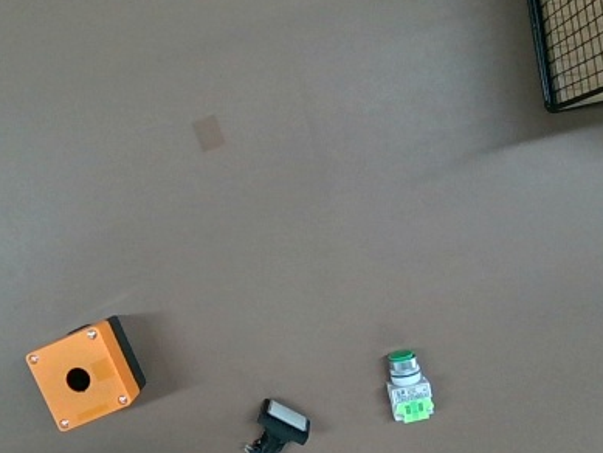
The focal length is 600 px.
**Which is closest to the camera between the spot at [558, 149] and the spot at [65, 357]? Use a full sentence.**
From the camera's viewpoint, the closer of the spot at [558, 149] and the spot at [65, 357] is the spot at [65, 357].

**Estimate the distance from the camera to the spot at [357, 365]. Use a full sentence.**
The spot at [357, 365] sits 58.4 cm from the camera.

**For this image, determine the depth of the spot at [293, 345]. Use a full sentence.**
The distance between the camera and the spot at [293, 345] comes out to 58.1 cm.

**Using depth, how far is the spot at [400, 34] from the spot at [293, 345]? Use a full sentence.**
The distance from the spot at [400, 34] to the spot at [293, 345] is 30.9 cm.

**If you stretched a string from the spot at [2, 418] straight to the spot at [303, 213], how long would it be? Use a full sentence.**
The distance of the spot at [2, 418] from the spot at [303, 213] is about 36.3 cm.

**Can you tell how far the spot at [303, 213] is from the camera? Use a full sentence.**
From the viewpoint of this photo, the spot at [303, 213] is 57.8 cm away.

